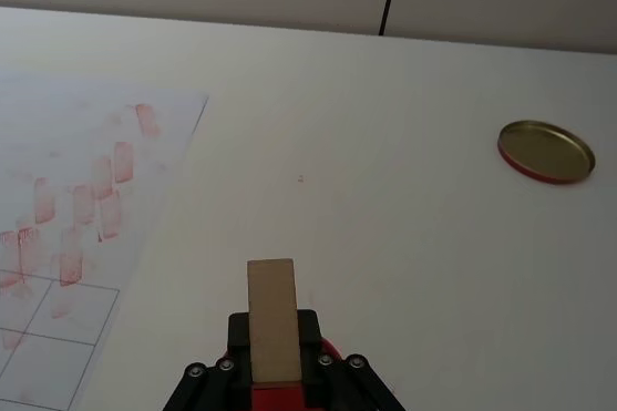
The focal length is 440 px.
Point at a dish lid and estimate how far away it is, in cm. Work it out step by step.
Position in the image: (545, 151)
Edge pixels: (499, 137), (592, 168)
Apparent span = √((592 - 499)² + (168 - 137)²) = 98 px
Real span ≈ 6.6 cm
Distance from the camera = focal length × real span / apparent span = 440 × 6.6 / 98 = 29.6 cm
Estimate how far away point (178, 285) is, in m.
0.256
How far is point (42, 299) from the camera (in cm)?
24.9
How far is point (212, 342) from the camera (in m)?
0.235
